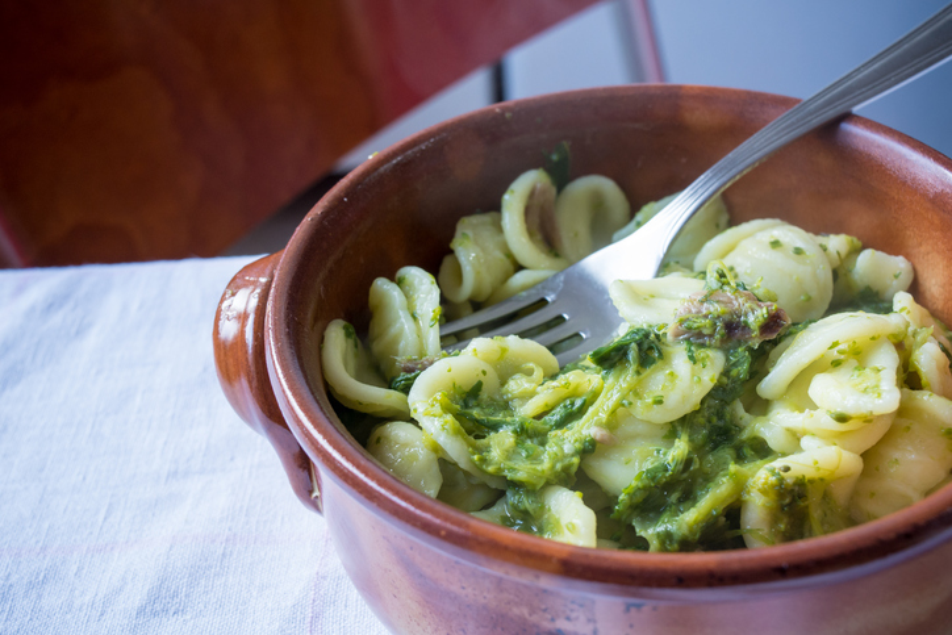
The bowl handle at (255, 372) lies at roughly 22.0 centimeters from the camera.
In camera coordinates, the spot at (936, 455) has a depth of 20.8 centimeters.
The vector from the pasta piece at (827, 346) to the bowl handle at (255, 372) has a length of 11.2 centimeters.
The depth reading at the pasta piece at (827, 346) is 22.1 centimeters.
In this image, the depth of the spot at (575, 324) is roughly 25.3 centimeters.
